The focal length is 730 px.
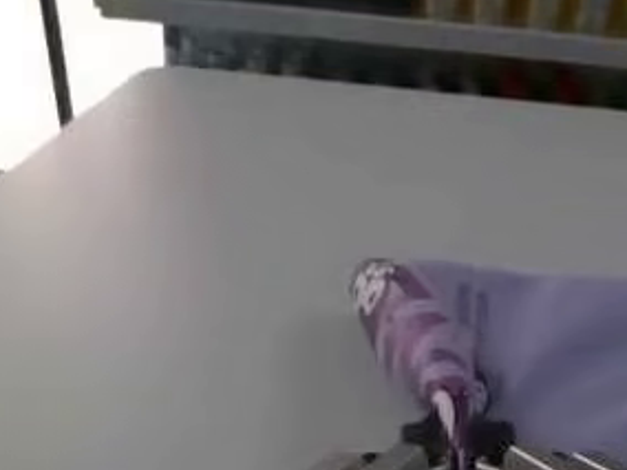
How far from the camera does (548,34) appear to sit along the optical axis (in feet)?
3.27

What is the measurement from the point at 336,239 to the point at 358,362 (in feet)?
0.30

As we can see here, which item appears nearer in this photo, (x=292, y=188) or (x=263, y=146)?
(x=292, y=188)

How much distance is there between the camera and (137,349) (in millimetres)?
286

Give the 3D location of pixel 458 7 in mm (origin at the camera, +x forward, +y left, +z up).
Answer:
(1021, -207, 321)

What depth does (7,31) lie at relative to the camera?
188.2 centimetres

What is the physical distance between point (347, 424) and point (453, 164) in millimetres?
229

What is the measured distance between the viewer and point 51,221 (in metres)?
0.37

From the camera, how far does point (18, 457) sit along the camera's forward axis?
0.24m

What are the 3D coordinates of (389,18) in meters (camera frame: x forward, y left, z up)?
(1.022, -0.109, 0.302)

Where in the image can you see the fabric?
(422,345)

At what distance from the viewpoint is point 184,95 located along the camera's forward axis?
52.3 cm

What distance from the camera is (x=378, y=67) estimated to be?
130.2 centimetres

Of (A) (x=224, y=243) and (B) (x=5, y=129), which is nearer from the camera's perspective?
(A) (x=224, y=243)

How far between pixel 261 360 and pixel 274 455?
49 millimetres

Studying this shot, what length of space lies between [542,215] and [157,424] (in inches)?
9.17

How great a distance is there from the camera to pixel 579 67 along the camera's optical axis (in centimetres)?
123.9

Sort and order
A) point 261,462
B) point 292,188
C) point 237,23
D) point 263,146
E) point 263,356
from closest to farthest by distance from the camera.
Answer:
1. point 261,462
2. point 263,356
3. point 292,188
4. point 263,146
5. point 237,23
